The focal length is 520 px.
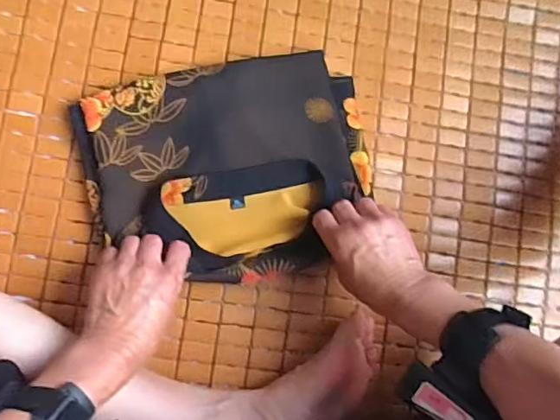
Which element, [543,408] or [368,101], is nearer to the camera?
[543,408]

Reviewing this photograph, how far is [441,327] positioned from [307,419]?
176 mm

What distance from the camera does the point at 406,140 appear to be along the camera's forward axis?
0.578m

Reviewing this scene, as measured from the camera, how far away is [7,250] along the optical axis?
1.680 ft

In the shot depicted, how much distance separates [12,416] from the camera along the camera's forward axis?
1.099 ft

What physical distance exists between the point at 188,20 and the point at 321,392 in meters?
0.412

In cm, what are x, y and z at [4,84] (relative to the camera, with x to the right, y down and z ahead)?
(-28.0, -12.8, 52.8)

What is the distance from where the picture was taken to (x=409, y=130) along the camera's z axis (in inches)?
22.80

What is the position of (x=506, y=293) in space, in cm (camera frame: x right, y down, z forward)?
(25.1, 9.2, 56.9)

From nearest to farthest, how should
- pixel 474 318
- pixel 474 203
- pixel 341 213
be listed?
pixel 474 318
pixel 341 213
pixel 474 203

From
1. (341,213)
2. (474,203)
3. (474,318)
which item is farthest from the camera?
(474,203)

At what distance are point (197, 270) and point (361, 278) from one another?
0.157m

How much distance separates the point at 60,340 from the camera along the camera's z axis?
0.444 meters

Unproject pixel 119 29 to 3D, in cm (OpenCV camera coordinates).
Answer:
(-17.1, -19.2, 55.3)

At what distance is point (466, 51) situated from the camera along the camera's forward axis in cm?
60.2

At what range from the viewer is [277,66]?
0.540 m

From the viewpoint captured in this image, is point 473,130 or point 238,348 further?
point 473,130

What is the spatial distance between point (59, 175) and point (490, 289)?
475mm

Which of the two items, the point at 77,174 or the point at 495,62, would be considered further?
the point at 495,62

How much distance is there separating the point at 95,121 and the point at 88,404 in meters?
0.269

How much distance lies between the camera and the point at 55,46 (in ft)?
1.778

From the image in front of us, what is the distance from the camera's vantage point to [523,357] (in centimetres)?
34.6

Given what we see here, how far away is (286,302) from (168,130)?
0.701 ft
